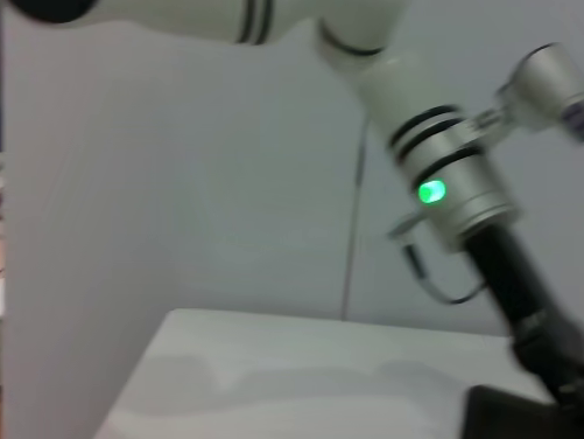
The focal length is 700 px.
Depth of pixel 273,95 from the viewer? ~73.1 cm
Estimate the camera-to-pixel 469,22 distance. ~70.5 cm
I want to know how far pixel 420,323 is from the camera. ~78.3 cm
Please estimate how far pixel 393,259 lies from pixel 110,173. ~31.5 cm
